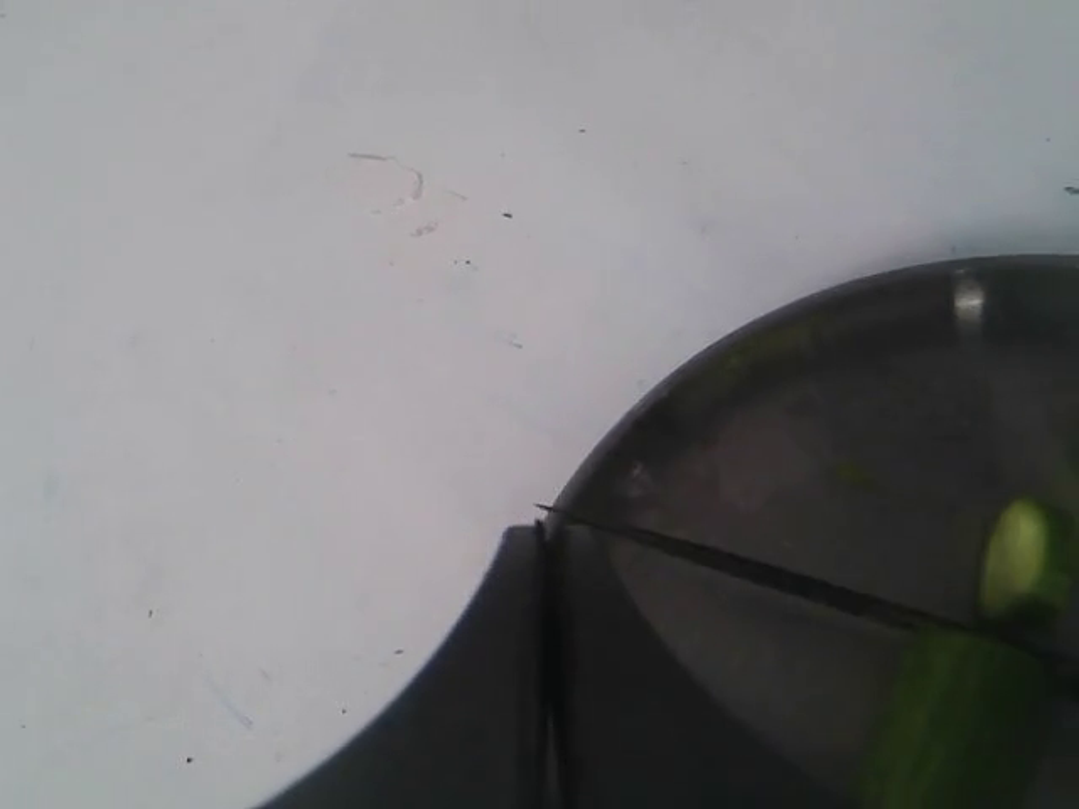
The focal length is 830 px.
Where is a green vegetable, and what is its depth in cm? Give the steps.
Location: (1029, 568)
Opposite edges: (1021, 619), (1037, 502)
Apparent size = √((1037 − 1021)² + (619 − 502)²) = 118 px
Physical size ≈ 2.7 cm
Depth = focal length × physical size / apparent size = 830 × 2.7 / 118 = 19.0 cm
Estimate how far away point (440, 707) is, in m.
0.07
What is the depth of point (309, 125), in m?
0.31
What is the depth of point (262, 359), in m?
0.27
